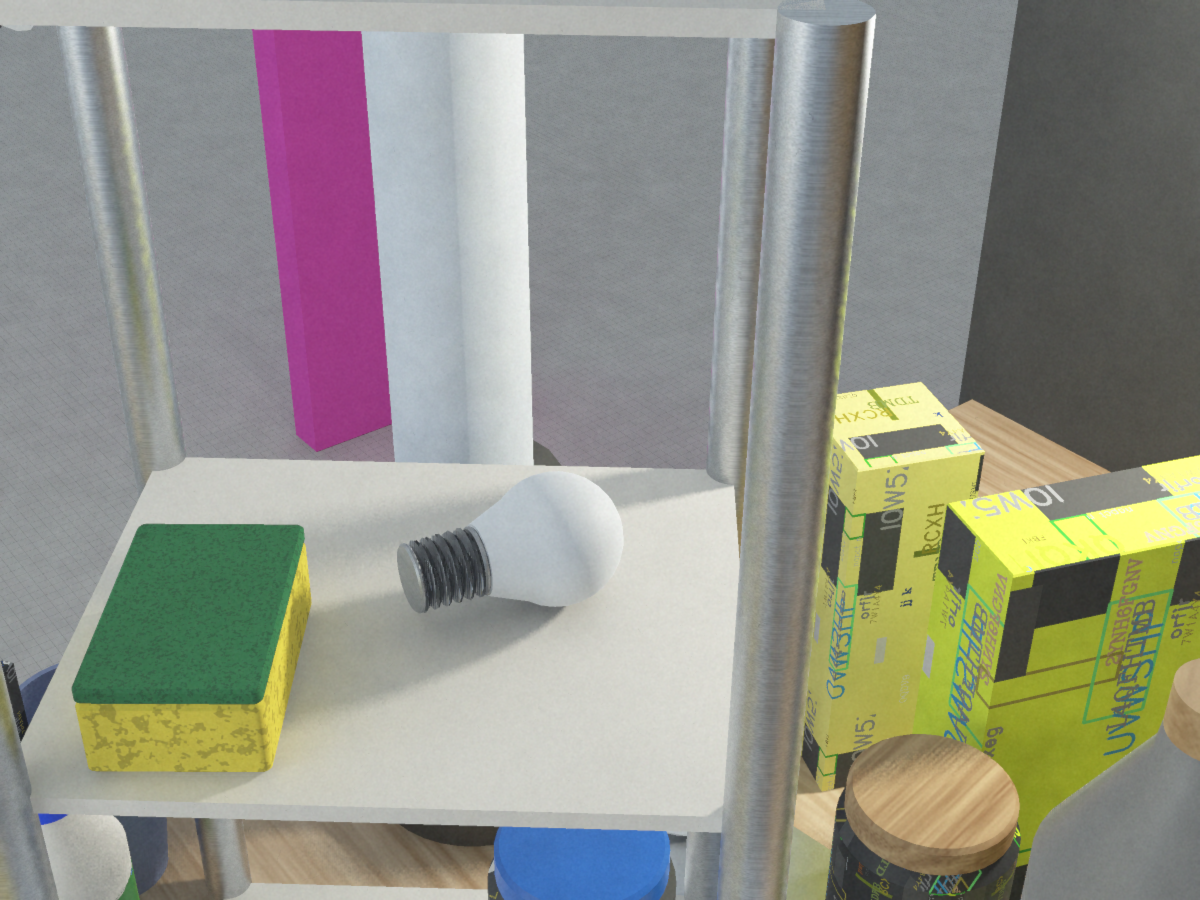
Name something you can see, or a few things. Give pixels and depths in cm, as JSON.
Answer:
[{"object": "jar", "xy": [924, 824], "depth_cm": 65.5}, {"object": "bulb", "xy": [521, 548], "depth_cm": 55.4}]

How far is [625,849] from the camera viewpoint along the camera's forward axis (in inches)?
25.01

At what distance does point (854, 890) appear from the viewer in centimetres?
67.4

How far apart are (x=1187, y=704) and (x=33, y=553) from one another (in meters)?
2.142

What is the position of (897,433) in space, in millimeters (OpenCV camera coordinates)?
(145, -8, 784)

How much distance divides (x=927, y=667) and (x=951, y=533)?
79 mm

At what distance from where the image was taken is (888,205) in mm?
3440

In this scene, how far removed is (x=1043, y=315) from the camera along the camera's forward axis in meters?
1.137

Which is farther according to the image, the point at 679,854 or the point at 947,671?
the point at 679,854

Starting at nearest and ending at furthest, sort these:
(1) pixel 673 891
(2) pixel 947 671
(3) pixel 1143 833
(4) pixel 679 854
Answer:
(3) pixel 1143 833
(1) pixel 673 891
(2) pixel 947 671
(4) pixel 679 854

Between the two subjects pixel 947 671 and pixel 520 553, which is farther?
pixel 947 671

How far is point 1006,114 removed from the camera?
3.625 feet

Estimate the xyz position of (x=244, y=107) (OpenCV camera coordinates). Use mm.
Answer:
(-860, -828, 3901)

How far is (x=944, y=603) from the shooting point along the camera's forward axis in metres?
0.733

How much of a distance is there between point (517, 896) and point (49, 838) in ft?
0.658

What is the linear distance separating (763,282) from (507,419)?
345 mm

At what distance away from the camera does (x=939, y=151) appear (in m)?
3.700

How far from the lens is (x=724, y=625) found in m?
0.575
